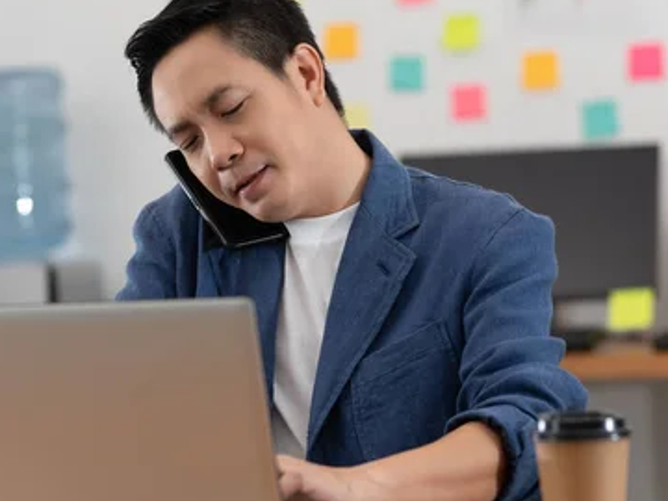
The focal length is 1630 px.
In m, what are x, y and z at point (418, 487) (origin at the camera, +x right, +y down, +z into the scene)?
(0.07, 0.20, 1.39)

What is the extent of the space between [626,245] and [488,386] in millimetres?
2016

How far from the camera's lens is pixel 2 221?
3.99 meters

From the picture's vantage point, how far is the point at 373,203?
175 cm

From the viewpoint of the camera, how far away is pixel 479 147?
12.2 ft

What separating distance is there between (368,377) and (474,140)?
209 centimetres

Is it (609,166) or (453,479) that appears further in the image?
(609,166)

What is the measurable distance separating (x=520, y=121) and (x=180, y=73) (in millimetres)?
2095

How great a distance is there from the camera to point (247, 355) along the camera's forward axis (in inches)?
43.7

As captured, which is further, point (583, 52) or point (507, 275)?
point (583, 52)

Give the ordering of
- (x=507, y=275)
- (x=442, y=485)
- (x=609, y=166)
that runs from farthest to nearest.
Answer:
(x=609, y=166)
(x=507, y=275)
(x=442, y=485)

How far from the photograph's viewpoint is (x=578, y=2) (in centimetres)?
365

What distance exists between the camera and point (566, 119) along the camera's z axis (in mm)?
3664

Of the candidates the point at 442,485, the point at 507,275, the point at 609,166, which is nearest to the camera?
the point at 442,485

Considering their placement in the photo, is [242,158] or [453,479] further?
[242,158]

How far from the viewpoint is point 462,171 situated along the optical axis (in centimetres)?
357

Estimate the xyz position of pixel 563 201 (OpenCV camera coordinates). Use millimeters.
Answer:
(489, -105, 3482)

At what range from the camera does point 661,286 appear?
3656 millimetres

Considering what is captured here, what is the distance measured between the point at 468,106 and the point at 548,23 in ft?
0.85

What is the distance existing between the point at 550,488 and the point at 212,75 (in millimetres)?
669

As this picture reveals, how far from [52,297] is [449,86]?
1022 millimetres

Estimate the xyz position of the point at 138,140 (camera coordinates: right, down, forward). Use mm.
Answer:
(-470, -265, 3914)

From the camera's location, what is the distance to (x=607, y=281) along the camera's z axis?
3.46 meters
